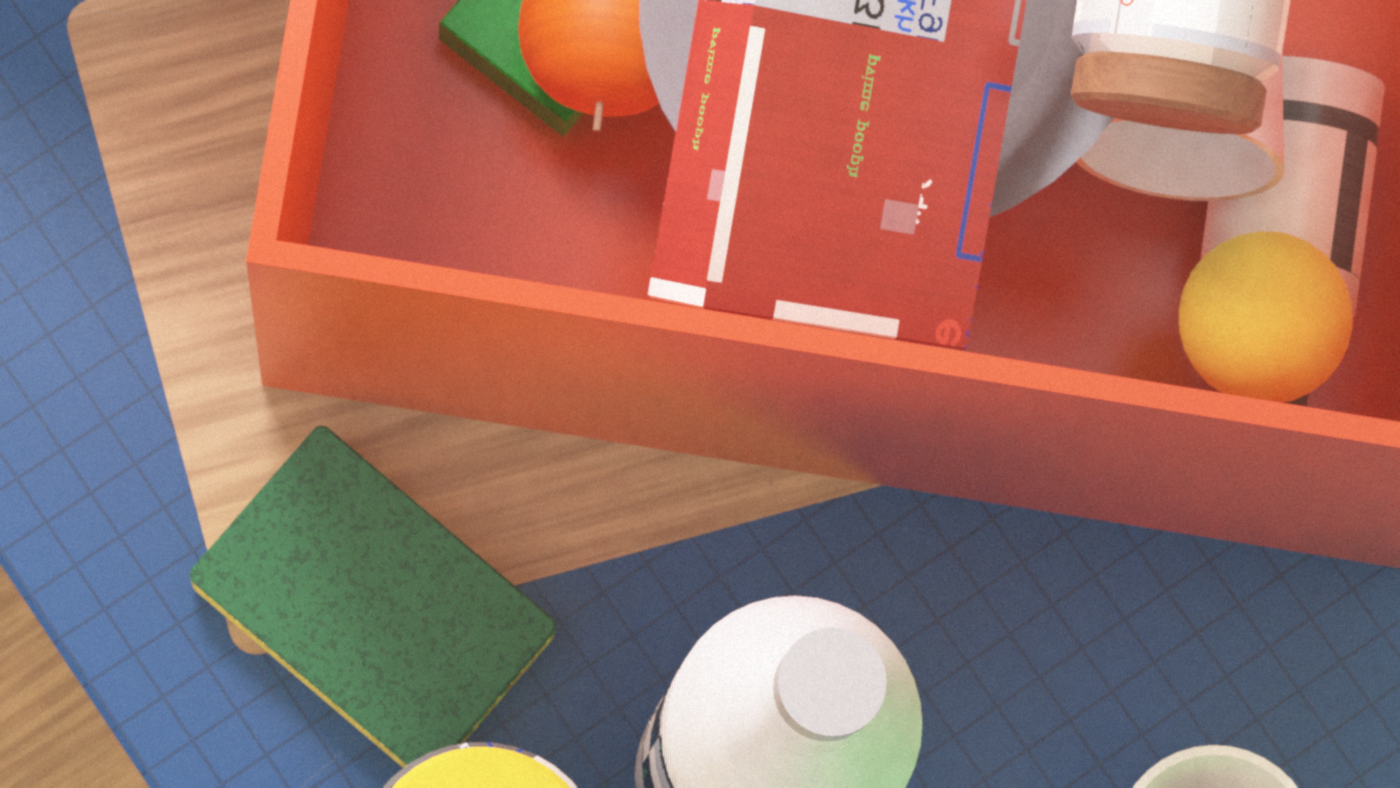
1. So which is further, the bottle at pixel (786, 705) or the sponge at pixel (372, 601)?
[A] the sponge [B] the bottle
A
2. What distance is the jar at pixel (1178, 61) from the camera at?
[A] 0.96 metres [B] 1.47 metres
B
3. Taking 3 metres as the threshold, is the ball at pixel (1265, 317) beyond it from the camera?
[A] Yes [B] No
B
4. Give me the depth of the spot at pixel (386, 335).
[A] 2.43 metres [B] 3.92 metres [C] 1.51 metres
C
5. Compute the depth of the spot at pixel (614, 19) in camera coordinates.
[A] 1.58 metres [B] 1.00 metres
A
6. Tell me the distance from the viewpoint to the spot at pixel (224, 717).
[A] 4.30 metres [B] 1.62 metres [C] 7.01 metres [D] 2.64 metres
B
